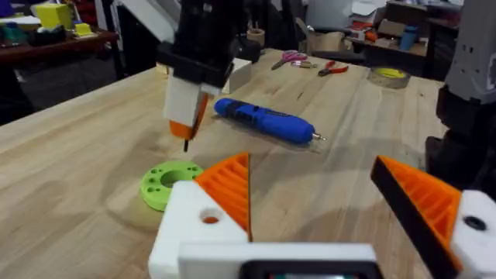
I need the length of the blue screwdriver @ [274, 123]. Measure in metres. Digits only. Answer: 0.226
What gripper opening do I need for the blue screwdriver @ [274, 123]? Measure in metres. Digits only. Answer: 0.043
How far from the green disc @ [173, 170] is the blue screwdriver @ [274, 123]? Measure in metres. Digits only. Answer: 0.201
